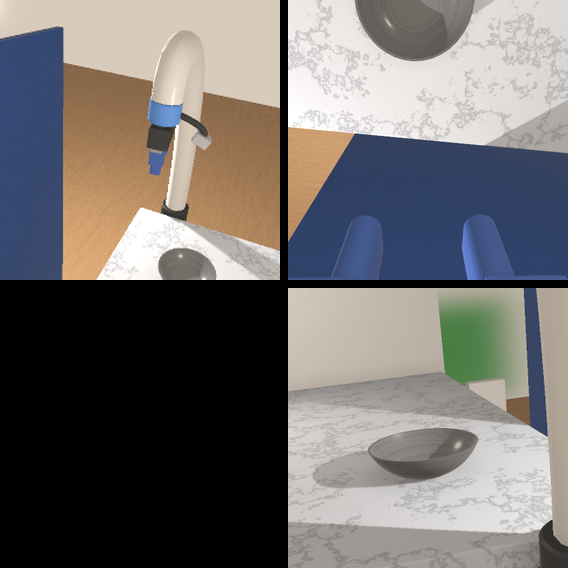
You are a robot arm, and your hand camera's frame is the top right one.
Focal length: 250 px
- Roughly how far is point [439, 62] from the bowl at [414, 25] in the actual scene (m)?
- Around 0.063 m.
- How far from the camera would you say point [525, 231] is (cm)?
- Around 69.7 cm.
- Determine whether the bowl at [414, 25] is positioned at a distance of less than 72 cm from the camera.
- Yes.
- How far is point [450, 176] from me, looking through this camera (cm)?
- Around 91.8 cm.
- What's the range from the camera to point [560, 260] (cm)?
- Around 61.9 cm.
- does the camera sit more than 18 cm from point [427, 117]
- Yes.
